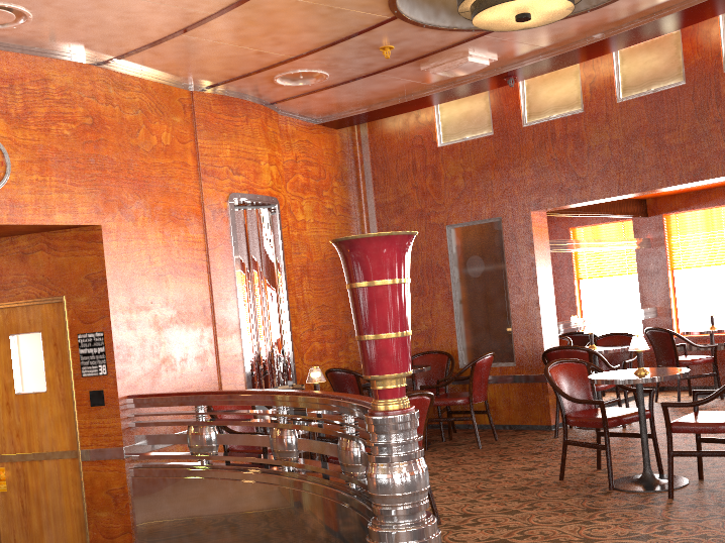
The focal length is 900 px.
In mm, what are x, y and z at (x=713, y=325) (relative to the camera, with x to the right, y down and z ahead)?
(3756, 577, 9453)

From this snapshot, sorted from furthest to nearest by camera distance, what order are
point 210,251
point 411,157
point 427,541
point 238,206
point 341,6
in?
point 411,157 > point 238,206 > point 210,251 > point 341,6 > point 427,541

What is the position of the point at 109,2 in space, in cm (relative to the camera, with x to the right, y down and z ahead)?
(-145, -154, 526)

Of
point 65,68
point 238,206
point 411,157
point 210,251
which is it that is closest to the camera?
point 65,68

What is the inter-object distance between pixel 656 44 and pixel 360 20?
280cm

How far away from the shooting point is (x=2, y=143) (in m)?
5.72

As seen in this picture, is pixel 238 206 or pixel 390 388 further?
pixel 238 206

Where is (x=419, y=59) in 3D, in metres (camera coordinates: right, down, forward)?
(0.45, -1.65, 7.03)

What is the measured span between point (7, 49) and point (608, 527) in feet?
15.3

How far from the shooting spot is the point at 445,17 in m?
6.27

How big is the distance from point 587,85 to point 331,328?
3.27 metres

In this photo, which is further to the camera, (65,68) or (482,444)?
(482,444)

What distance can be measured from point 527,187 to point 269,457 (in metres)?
4.05

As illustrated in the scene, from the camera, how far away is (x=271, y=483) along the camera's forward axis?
5357mm

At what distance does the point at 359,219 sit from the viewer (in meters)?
9.48

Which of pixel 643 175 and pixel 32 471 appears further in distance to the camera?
pixel 643 175

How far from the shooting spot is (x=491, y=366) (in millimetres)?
8696

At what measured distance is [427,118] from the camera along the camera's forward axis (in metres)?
9.07

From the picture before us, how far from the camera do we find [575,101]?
26.2 ft

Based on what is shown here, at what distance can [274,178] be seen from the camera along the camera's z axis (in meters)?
7.97

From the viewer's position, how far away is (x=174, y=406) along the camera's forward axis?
6002mm

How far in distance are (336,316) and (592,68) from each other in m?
3.33

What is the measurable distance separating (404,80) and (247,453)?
3577 millimetres
